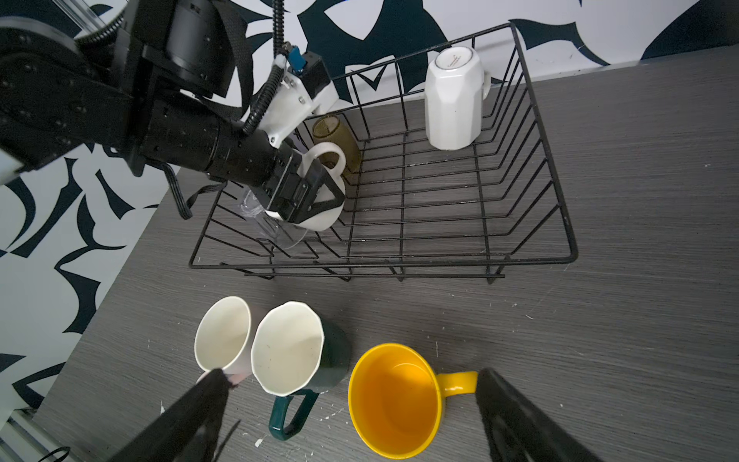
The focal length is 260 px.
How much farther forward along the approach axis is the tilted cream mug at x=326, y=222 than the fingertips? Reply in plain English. Along the tool axis, the tilted cream mug at x=326, y=222 sits beyond the tool tip by 0.252 m.
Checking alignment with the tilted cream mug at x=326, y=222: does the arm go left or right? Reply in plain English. The side of the gripper that the tilted cream mug at x=326, y=222 is on is the left.
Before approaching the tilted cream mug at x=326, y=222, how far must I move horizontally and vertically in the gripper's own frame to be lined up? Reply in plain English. The sideways and vertical offset from the gripper's axis to the tilted cream mug at x=326, y=222 is 0.032 m left and 0.055 m down.
